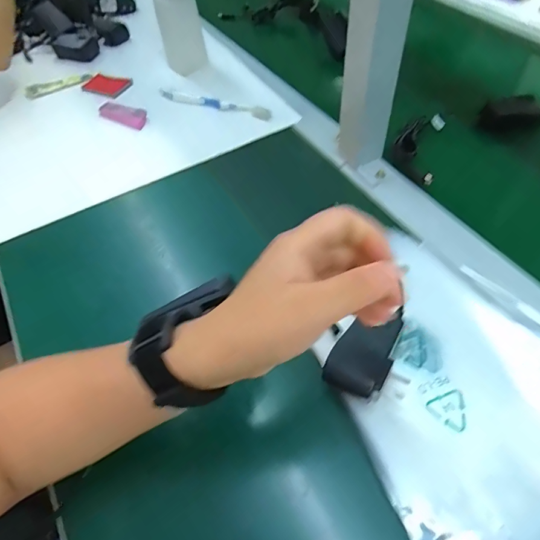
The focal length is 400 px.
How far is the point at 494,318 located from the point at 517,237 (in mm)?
501

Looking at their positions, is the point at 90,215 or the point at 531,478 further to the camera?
the point at 90,215

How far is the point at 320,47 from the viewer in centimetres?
78.7

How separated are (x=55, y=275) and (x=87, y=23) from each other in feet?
1.719

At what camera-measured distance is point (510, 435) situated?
291 mm

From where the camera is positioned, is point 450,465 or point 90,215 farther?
point 90,215

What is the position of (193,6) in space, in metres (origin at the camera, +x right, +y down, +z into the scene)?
(-0.113, -0.389, 0.592)

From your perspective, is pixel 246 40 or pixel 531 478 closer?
pixel 531 478

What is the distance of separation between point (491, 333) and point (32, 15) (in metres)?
0.905

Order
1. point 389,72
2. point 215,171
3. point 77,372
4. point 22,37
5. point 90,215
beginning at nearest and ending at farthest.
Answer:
point 77,372
point 389,72
point 90,215
point 215,171
point 22,37

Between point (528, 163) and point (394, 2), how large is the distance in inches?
20.66

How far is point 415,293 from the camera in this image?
1.200 ft

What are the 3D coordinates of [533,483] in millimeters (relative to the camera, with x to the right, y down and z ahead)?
(184, 149, 280)

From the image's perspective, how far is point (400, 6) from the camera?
1.200ft

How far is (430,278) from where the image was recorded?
0.376 metres

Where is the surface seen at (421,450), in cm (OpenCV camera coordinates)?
(11.1, 13.2, 29.3)

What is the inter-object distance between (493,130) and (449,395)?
0.404 metres

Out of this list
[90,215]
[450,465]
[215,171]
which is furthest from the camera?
[215,171]

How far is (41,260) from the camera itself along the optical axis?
0.480 metres

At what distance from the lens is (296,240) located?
211 millimetres

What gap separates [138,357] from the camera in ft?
0.753

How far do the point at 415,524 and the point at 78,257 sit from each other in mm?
442

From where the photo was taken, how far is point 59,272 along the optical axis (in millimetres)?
494
